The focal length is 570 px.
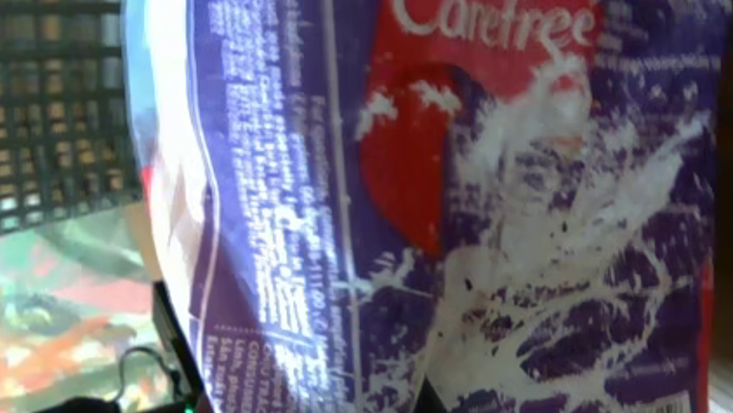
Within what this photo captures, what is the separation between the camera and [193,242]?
0.229ft

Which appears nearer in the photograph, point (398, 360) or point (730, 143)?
point (398, 360)

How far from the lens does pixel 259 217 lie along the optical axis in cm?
6.6

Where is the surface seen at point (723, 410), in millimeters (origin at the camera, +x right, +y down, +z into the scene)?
(93, 54, 160)

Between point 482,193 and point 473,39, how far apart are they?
20 millimetres

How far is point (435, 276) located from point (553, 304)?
0.137ft

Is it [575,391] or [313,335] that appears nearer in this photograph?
[313,335]

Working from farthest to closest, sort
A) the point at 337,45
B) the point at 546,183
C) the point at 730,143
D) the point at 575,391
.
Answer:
the point at 730,143, the point at 575,391, the point at 546,183, the point at 337,45

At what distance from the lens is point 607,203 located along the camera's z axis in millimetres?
101

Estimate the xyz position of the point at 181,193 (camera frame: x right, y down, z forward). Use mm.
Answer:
(-24, -2, 71)

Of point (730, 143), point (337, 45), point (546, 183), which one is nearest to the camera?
point (337, 45)

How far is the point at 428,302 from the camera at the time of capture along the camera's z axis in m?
0.068

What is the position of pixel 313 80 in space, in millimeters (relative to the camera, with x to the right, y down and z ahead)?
(-6, -14, 64)

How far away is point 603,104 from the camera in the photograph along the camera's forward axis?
9.4cm

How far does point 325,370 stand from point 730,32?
0.138m

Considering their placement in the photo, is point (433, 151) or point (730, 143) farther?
point (730, 143)

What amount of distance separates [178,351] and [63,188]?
22.3 cm

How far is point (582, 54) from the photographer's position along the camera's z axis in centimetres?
8.8

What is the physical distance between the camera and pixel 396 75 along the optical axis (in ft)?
0.222

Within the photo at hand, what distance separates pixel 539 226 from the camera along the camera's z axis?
90mm

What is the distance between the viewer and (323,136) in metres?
0.065
